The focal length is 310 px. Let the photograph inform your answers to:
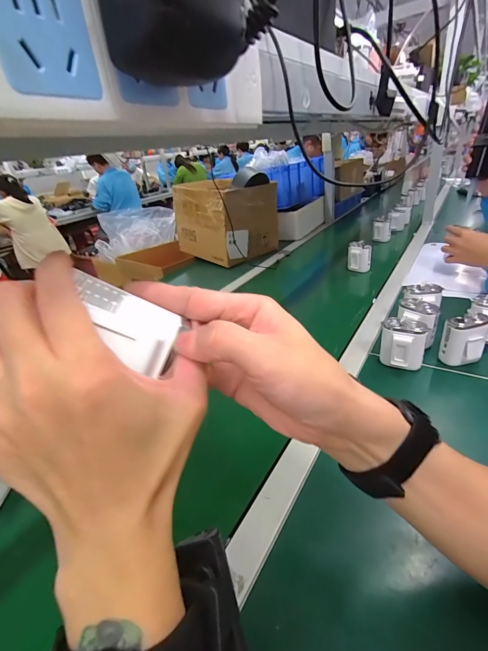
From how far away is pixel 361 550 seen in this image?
0.331 m

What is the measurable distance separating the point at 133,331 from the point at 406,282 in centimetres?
87.1

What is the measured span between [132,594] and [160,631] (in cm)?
2.1

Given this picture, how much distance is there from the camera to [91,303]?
6.71 inches

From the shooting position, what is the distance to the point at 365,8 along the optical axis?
1.580 meters

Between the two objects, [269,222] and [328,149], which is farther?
[328,149]

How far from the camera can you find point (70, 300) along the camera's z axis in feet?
0.501

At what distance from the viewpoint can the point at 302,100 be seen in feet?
1.039

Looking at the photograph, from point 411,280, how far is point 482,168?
1.056 ft

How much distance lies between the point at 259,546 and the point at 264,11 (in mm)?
418

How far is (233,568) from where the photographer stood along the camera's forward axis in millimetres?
319

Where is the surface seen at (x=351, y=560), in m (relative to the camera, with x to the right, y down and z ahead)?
(0.111, 0.244, 0.325)

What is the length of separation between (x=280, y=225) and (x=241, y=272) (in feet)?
1.035

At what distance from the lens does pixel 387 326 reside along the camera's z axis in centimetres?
53.8

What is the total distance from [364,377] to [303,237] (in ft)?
3.166

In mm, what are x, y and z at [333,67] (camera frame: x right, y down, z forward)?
(105, -303, 369)

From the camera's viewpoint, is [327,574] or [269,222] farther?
[269,222]

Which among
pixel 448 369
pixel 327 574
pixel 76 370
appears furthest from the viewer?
pixel 448 369

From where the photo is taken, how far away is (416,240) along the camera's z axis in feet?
3.876

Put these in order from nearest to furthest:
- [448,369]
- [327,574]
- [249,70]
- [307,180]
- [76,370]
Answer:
[76,370] < [249,70] < [327,574] < [448,369] < [307,180]

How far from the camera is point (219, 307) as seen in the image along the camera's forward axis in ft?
0.634

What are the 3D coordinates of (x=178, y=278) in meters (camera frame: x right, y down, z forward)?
(-0.252, -0.182, 1.214)

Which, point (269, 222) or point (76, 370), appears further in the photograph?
point (269, 222)
